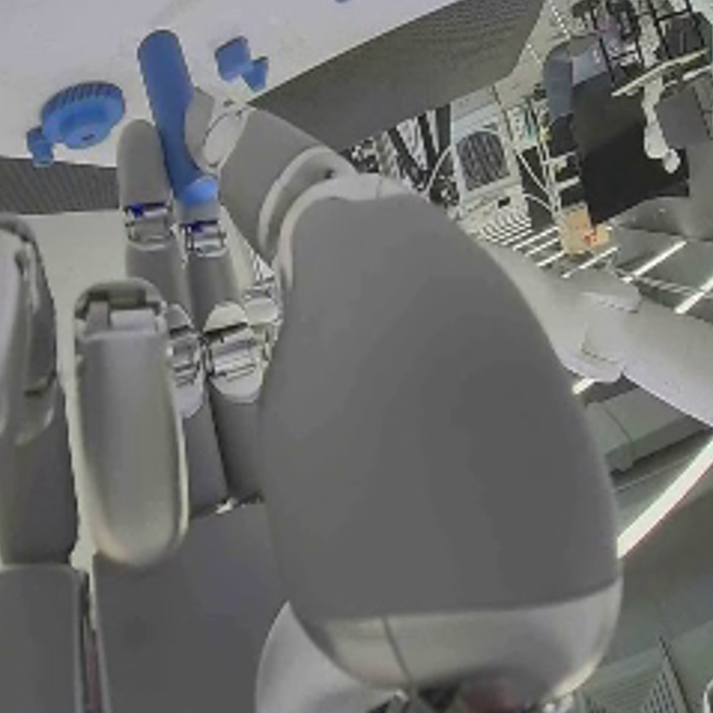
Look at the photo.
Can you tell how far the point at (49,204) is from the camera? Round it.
35 cm.
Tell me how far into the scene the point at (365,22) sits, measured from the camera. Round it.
26 cm.
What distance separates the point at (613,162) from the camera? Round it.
261 cm.
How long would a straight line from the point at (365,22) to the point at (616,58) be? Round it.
250 cm.
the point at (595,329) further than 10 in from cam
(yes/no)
Yes.
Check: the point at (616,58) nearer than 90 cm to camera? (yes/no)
No.
